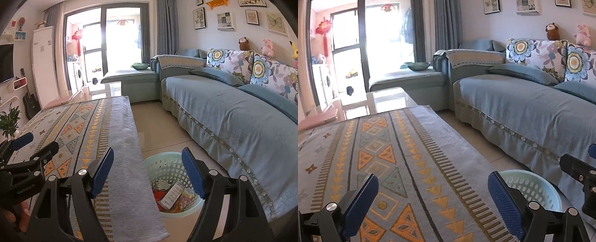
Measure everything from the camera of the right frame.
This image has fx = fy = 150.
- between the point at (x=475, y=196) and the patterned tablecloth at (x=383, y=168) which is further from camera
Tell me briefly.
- The patterned tablecloth at (x=383, y=168) lies farther out.
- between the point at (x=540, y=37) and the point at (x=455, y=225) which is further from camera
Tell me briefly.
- The point at (x=540, y=37) lies farther out.
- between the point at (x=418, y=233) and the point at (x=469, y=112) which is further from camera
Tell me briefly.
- The point at (x=469, y=112) lies farther out.
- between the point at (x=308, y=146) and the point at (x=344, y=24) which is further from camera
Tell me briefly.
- The point at (x=344, y=24) lies farther out.
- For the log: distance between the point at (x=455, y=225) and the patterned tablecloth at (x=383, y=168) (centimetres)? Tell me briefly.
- Close to 19.2 cm.
